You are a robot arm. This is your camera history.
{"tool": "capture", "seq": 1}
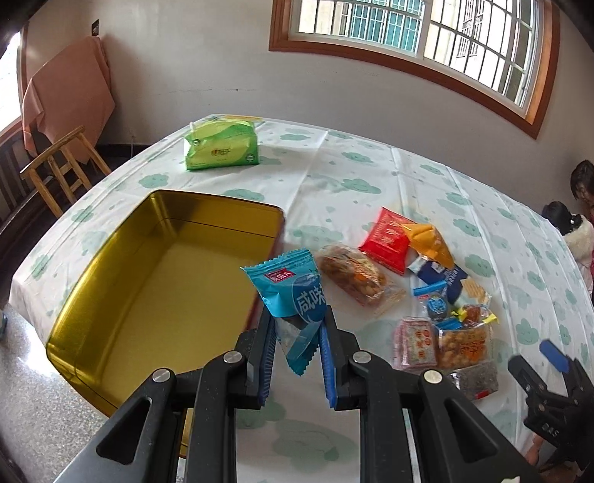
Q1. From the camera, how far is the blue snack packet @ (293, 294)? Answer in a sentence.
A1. Along the camera's viewing axis, the blue snack packet @ (293, 294) is 100 millimeters out.

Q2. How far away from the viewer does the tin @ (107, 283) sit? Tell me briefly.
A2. From the lens, the tin @ (107, 283) is about 197 millimeters away.

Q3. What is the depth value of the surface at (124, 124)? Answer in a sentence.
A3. Seen from the camera, the surface at (124, 124) lies at a depth of 1519 millimeters.

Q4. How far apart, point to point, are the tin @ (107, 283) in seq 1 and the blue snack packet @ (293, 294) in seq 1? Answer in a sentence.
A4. The direct distance between the tin @ (107, 283) in seq 1 and the blue snack packet @ (293, 294) in seq 1 works out to 230 millimeters.

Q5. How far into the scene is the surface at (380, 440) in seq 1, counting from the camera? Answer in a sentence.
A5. The photo places the surface at (380, 440) in seq 1 at a depth of 39 millimeters.

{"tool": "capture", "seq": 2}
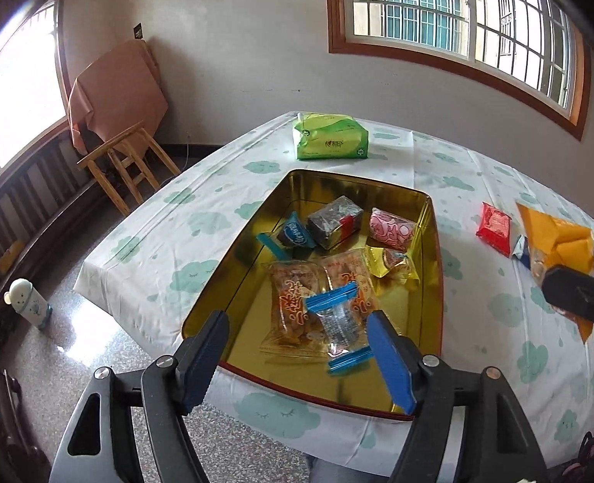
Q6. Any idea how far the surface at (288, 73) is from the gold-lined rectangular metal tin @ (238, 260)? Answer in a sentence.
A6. In the real scene, the surface at (288, 73) and the gold-lined rectangular metal tin @ (238, 260) are separated by 1406 millimeters, point to point.

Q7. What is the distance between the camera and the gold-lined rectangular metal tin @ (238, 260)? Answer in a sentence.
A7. From the lens, the gold-lined rectangular metal tin @ (238, 260) is about 214 millimeters away.

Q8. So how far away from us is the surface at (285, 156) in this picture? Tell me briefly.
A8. The depth of the surface at (285, 156) is 435 millimeters.

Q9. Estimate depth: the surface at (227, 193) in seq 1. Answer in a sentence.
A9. Measured from the camera, the surface at (227, 193) in seq 1 is 343 millimeters away.

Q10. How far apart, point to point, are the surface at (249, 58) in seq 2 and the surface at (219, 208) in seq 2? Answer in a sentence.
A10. The distance from the surface at (249, 58) in seq 2 to the surface at (219, 208) in seq 2 is 1434 millimeters.

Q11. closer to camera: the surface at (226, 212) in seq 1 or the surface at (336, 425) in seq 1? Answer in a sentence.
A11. Comparing the surface at (226, 212) in seq 1 with the surface at (336, 425) in seq 1, the nearer to the camera is the surface at (336, 425) in seq 1.

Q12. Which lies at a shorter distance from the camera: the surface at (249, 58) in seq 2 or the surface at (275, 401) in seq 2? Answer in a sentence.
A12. For the surface at (249, 58) in seq 2 versus the surface at (275, 401) in seq 2, closer to the camera is the surface at (275, 401) in seq 2.

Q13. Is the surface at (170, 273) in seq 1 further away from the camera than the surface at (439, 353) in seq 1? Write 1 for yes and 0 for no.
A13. 1

